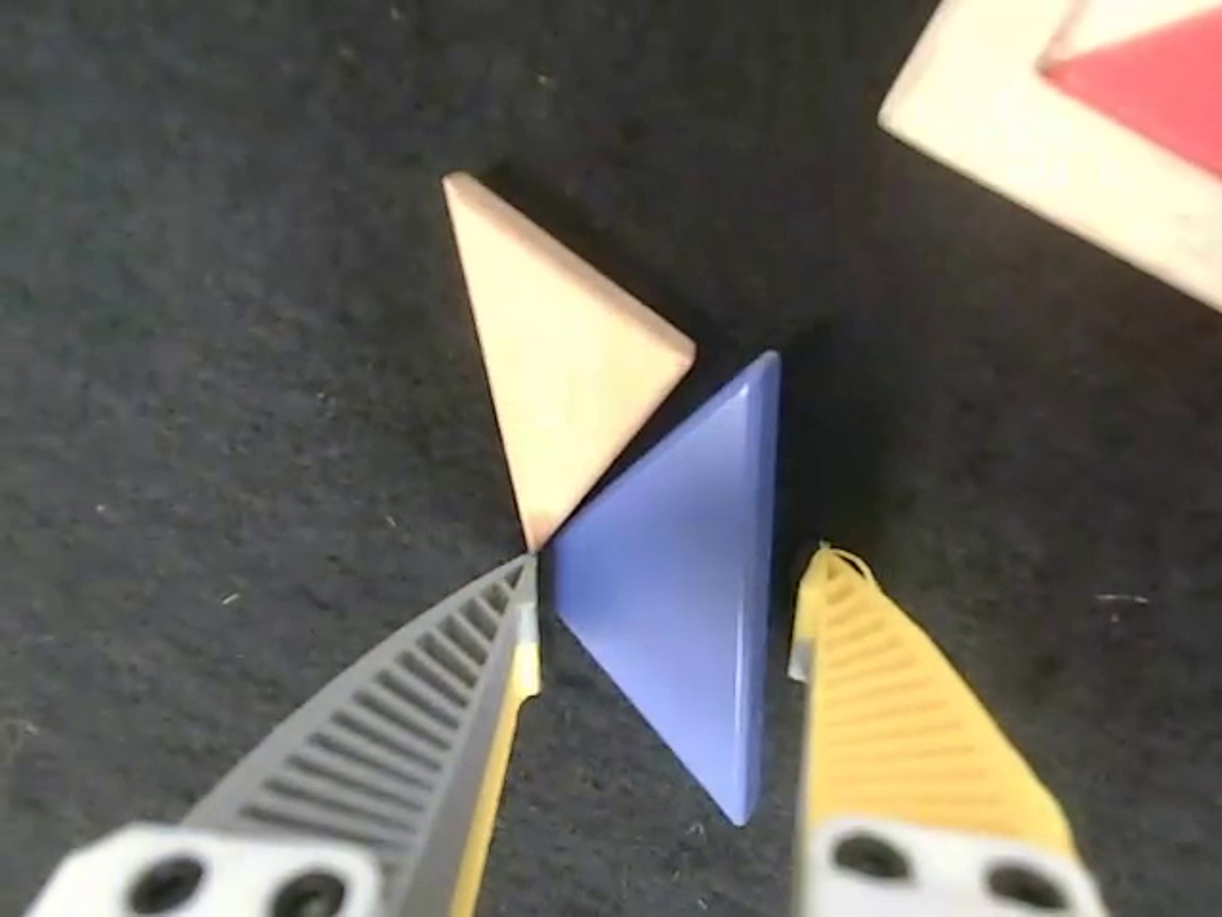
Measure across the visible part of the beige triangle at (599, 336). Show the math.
Real span ≈ 2.5 cm
Edges: (483, 364), (667, 321)
Span in pixels = sqrt((667 - 483)^2 + (364 - 321)^2) = 189 px
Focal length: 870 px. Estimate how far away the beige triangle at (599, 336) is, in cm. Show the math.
Distance = focal length * real span / span in pixels = 870 * 2.5 / 189 = 11.5 cm
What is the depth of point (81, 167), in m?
0.107
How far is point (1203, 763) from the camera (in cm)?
12.1
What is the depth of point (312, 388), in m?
0.117
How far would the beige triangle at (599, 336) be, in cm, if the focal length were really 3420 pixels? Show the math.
Distance = focal length * real span / span in pixels = 3420 * 2.5 / 189 = 45.2 cm
